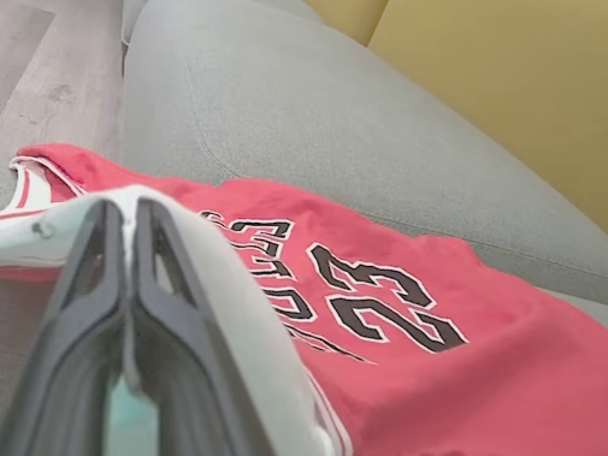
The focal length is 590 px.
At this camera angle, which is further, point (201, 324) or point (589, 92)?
point (589, 92)

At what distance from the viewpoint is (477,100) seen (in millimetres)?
1199

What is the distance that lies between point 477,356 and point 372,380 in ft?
0.259

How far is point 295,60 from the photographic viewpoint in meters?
0.936

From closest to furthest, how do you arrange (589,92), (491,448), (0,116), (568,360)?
(491,448), (568,360), (589,92), (0,116)

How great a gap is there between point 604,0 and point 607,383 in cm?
82.2

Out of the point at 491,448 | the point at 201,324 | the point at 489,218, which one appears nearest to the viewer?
the point at 201,324

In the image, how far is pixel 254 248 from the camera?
363mm

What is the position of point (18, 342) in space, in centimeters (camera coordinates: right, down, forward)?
(-11.1, 4.7, 21.8)

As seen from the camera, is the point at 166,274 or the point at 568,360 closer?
the point at 166,274

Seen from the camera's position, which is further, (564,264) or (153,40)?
(153,40)

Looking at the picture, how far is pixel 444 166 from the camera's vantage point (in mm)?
749

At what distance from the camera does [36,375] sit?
6.5 centimetres

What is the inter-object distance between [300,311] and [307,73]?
631 mm

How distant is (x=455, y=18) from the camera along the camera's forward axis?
1332 mm

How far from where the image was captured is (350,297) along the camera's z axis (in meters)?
0.352

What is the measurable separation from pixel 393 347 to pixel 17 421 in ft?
0.901

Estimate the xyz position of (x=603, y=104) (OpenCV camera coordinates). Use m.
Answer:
(0.409, -0.179, 0.956)

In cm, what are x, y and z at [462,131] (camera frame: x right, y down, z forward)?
(22.2, -14.3, 94.5)

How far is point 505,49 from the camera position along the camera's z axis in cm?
117.3

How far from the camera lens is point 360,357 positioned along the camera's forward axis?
11.75 inches

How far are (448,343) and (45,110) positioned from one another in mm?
1208

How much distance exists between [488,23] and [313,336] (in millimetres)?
1093
